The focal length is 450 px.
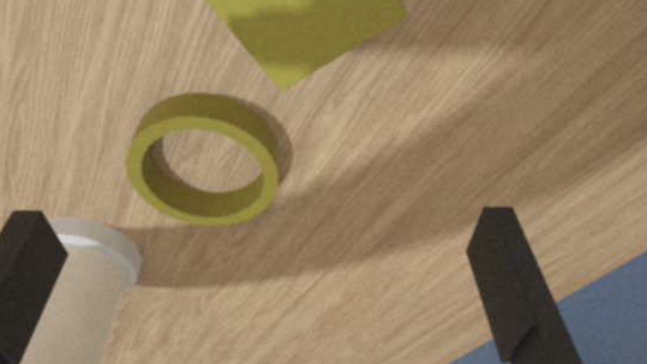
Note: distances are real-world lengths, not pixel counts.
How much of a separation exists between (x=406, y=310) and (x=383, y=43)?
0.949 ft

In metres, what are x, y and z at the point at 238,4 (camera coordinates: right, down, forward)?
(-0.034, -0.071, 0.178)

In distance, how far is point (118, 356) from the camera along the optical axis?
504mm

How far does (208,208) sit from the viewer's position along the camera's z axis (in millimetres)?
312

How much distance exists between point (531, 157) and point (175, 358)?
42.9 cm

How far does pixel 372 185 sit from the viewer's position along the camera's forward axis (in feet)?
1.063

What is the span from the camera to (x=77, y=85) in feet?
0.846

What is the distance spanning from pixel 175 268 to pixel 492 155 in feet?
0.891

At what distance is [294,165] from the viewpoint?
0.308 metres

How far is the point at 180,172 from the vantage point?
30.9 cm

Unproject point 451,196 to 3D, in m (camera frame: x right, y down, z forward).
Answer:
(0.094, 0.011, 0.335)

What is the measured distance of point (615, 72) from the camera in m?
0.266

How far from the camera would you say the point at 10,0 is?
8.74 inches

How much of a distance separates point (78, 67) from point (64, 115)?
39mm

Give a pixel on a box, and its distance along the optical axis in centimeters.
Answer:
(300,11), 18.2 centimeters
